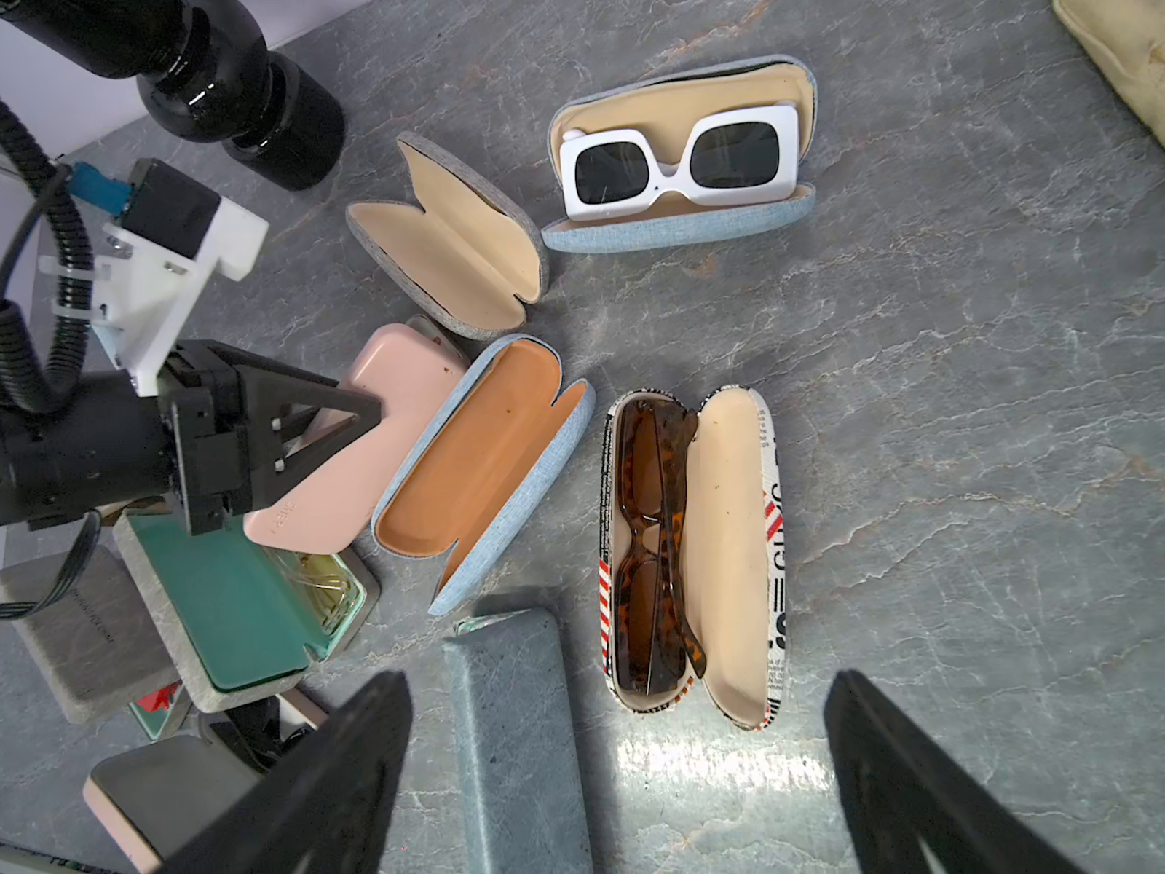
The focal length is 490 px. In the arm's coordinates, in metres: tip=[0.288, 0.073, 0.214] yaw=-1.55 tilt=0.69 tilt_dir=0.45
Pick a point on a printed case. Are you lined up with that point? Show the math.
Printed case: pixel (733, 545)
Going straight down, the gripper lands at: (721, 582)
Error right in the image ~ 0.006 m
Error up in the image ~ 0.018 m
Image right, in the arm's axes = (cos(yaw), sin(yaw)) = (cos(-1.55), sin(-1.55)) = (0.021, -1.000)
Image up, in the arm's axes = (-sin(yaw), cos(yaw)) = (1.000, 0.021)
Move = error right * image right + error up * image up = 0.006 * (0.021, -1.000) + 0.018 * (1.000, 0.021) = (0.018, -0.006) m
Target = tip + move = (0.288, 0.073) + (0.018, -0.006) = (0.306, 0.067) m
Distance to move = sqrt(0.018**2 + (-0.006)**2) = 0.019 m
Lined up (within 0.02 m)? 0.019 < 0.02, so yes
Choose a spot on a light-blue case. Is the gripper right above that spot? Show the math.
Light-blue case: pixel (673, 226)
Going straight down, the gripper lands at: (721, 582)
Error right in the image ~ -0.018 m
Error up in the image ~ 0.174 m
Image right, in the arm's axes = (cos(yaw), sin(yaw)) = (cos(-1.55), sin(-1.55)) = (0.021, -1.000)
Image up, in the arm's axes = (-sin(yaw), cos(yaw)) = (1.000, 0.021)
Move = error right * image right + error up * image up = -0.018 * (0.021, -1.000) + 0.174 * (1.000, 0.021) = (0.174, 0.022) m
Target = tip + move = (0.288, 0.073) + (0.174, 0.022) = (0.462, 0.095) m
Distance to move = sqrt(0.174**2 + 0.022**2) = 0.175 m
Lined up (within 0.02 m)? 0.175 >= 0.02, so no
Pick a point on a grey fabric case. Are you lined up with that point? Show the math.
Grey fabric case: pixel (456, 233)
Going straight down, the gripper lands at: (721, 582)
Error right in the image ~ -0.193 m
Error up in the image ~ 0.223 m
Image right, in the arm's axes = (cos(yaw), sin(yaw)) = (cos(-1.55), sin(-1.55)) = (0.021, -1.000)
Image up, in the arm's axes = (-sin(yaw), cos(yaw)) = (1.000, 0.021)
Move = error right * image right + error up * image up = -0.193 * (0.021, -1.000) + 0.223 * (1.000, 0.021) = (0.219, 0.198) m
Target = tip + move = (0.288, 0.073) + (0.219, 0.198) = (0.507, 0.271) m
Distance to move = sqrt(0.219**2 + 0.198**2) = 0.295 m
Lined up (within 0.02 m)? 0.295 >= 0.02, so no
